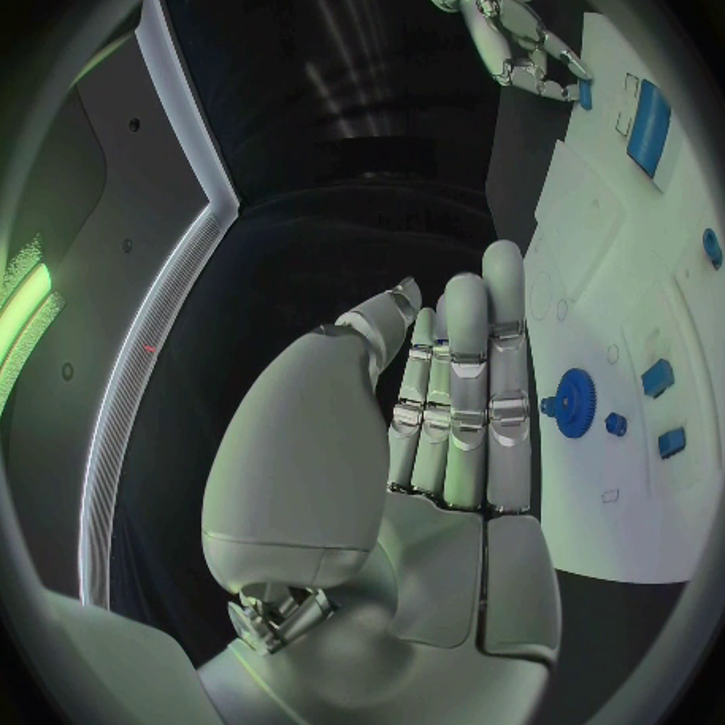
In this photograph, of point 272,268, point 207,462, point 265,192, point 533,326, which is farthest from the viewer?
point 265,192

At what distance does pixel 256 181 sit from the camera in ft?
4.144

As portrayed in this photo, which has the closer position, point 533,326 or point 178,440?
point 533,326

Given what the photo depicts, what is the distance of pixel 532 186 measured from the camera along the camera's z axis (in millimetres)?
252

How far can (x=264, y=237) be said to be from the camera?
1021 mm

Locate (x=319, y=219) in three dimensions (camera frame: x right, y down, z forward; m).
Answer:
(-0.209, -0.554, 0.943)

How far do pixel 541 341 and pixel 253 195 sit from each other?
72.47 inches

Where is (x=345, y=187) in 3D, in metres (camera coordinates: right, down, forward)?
(-0.098, -0.764, 1.025)

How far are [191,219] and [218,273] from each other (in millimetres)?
493

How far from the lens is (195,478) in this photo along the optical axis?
0.633 metres

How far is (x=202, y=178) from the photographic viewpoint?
1088 millimetres

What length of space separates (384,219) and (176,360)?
1141 millimetres

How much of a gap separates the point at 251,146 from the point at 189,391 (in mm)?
1377

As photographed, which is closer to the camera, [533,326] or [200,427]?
[533,326]

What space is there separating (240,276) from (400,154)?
40.07 inches

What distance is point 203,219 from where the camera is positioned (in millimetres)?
1122

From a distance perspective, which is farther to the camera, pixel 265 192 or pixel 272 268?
pixel 265 192

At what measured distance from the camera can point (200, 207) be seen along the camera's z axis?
1.098 metres

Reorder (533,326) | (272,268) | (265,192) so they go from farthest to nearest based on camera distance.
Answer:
(265,192)
(272,268)
(533,326)

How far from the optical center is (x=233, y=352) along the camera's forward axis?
30.27 inches

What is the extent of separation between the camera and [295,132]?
1028 mm

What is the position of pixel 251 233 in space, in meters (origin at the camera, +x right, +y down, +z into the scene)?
(-0.655, -0.607, 1.083)

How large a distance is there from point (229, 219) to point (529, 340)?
179.3cm
